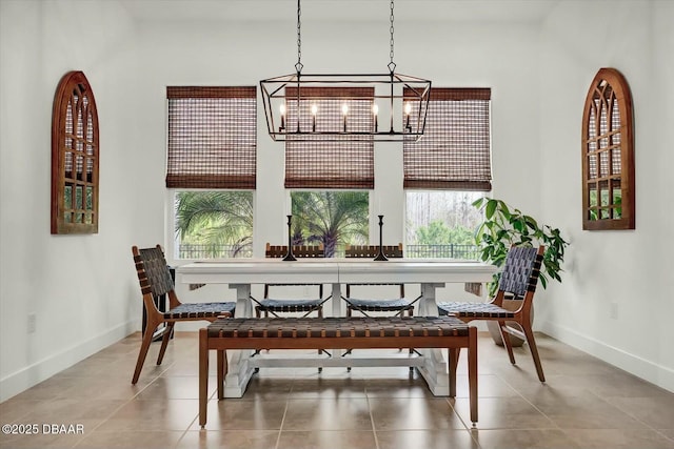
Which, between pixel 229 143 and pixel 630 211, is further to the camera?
pixel 229 143

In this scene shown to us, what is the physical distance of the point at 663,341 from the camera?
3.46 meters

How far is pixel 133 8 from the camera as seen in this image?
521 centimetres

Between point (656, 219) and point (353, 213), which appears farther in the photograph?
point (353, 213)

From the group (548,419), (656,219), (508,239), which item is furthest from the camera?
(508,239)

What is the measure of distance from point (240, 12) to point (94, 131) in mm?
1881

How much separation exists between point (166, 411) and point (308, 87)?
3632mm

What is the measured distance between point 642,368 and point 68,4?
16.2 feet

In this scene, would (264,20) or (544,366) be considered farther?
(264,20)

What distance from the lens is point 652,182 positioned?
3.59 metres

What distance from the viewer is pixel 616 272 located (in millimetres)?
4055

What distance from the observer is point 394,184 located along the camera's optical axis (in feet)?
18.2

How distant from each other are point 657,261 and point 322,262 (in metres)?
2.25

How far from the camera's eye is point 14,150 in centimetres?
332

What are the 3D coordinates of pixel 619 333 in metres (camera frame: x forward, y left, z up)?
(3.99, -2.10, -0.82)

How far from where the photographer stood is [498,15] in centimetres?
537

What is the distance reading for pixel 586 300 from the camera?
178 inches

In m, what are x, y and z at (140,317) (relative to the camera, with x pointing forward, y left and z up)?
(5.46, 2.00, -0.94)

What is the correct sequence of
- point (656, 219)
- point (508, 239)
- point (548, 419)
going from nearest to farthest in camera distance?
point (548, 419) → point (656, 219) → point (508, 239)

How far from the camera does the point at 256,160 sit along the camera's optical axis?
555 cm

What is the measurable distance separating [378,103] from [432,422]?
3.60 meters

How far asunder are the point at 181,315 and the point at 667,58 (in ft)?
11.7

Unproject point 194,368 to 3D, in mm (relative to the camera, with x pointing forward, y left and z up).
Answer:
(3936, 1048, -1059)
